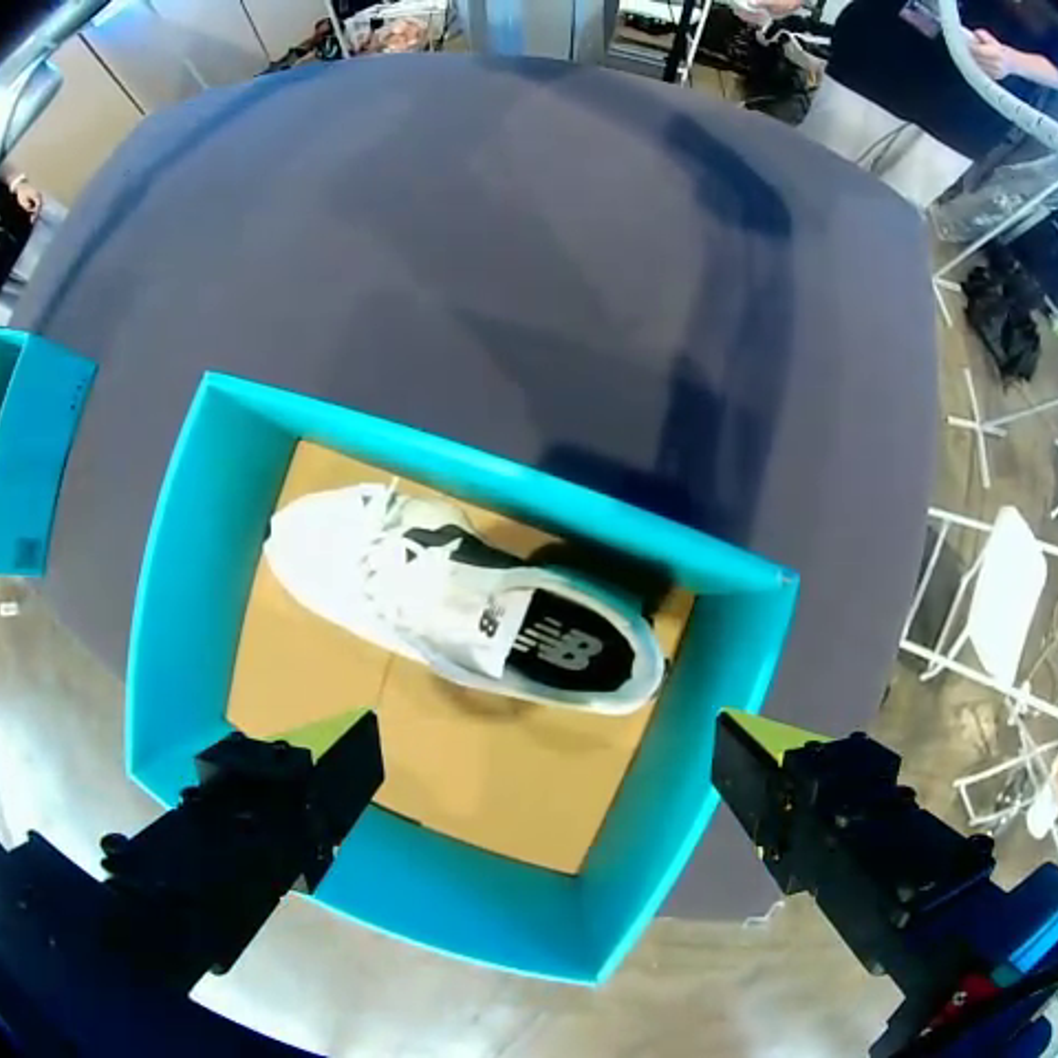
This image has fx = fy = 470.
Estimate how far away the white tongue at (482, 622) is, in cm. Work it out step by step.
Physical span ≈ 4.2 cm
Edges: (446, 608), (516, 636)
Span in the image = √((516 − 446)² + (636 − 608)²) = 75 px
Depth = focal length × physical span ÷ span in the image = 470 × 4.2 ÷ 75 = 26.3 cm
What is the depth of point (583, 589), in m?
0.265
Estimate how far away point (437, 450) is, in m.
0.223
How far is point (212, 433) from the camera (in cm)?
24.4
